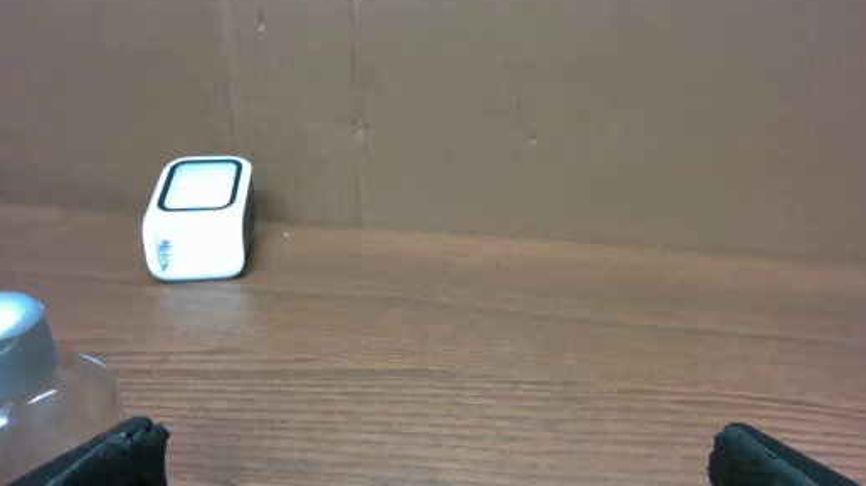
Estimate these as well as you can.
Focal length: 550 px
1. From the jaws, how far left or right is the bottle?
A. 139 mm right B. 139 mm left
B
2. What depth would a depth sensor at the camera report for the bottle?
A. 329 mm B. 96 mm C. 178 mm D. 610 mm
C
